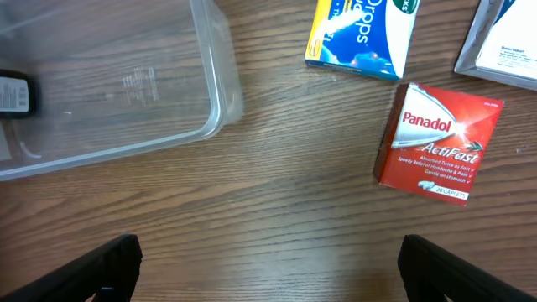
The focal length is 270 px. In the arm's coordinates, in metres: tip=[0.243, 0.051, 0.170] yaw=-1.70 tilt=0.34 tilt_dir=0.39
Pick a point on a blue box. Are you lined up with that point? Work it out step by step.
Blue box: at (362, 28)
Going straight down, the gripper lands at: (297, 160)
Gap right in the picture ≈ 0.051 m
Gap up in the picture ≈ 0.114 m
Picture right, in the arm's axes = (cos(yaw), sin(yaw)) = (cos(-1.70), sin(-1.70)) = (-0.129, -0.992)
Picture up, in the arm's axes = (-sin(yaw), cos(yaw)) = (0.992, -0.129)
Move = gap right × picture right + gap up × picture up = 0.051 × (-0.129, -0.992) + 0.114 × (0.992, -0.129) = (0.107, -0.065) m
New position = tip + move = (0.243, 0.051) + (0.107, -0.065) = (0.350, -0.014) m
Distance to move = √(0.107² + (-0.065)²) = 0.125 m
Lined up (within 0.02 m)? 0.125 ≥ 0.02, so no
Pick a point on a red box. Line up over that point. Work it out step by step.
Red box: at (442, 120)
Going straight down, the gripper lands at: (297, 160)
Gap right in the picture ≈ 0.115 m
Gap up in the picture ≈ 0.043 m
Picture right, in the arm's axes = (cos(yaw), sin(yaw)) = (cos(-1.70), sin(-1.70)) = (-0.129, -0.992)
Picture up, in the arm's axes = (-sin(yaw), cos(yaw)) = (0.992, -0.129)
Move = gap right × picture right + gap up × picture up = 0.115 × (-0.129, -0.992) + 0.043 × (0.992, -0.129) = (0.028, -0.120) m
New position = tip + move = (0.243, 0.051) + (0.028, -0.120) = (0.271, -0.069) m
Distance to move = √(0.028² + (-0.120)²) = 0.123 m
Lined up to begin with (within 0.02 m)? 0.123 ≥ 0.02, so no
